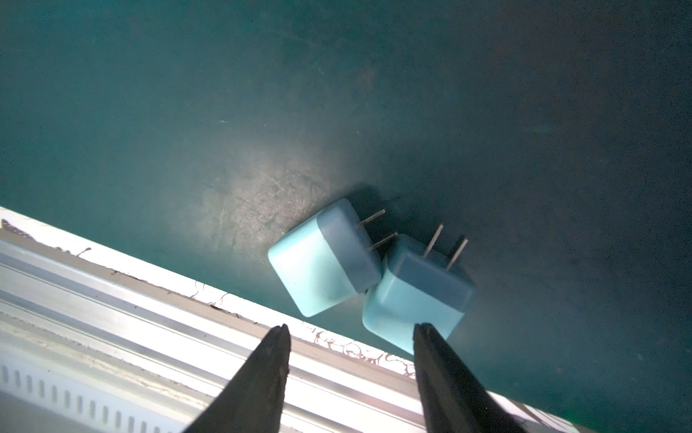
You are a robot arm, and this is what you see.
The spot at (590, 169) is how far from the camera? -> About 12.2 centimeters.
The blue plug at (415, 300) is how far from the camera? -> About 11.8 centimeters.
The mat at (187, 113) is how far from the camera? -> About 13.8 centimeters.
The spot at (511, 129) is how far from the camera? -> About 12.3 centimeters.
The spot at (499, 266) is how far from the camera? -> About 13.7 centimeters.
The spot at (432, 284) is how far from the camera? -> About 11.6 centimeters.
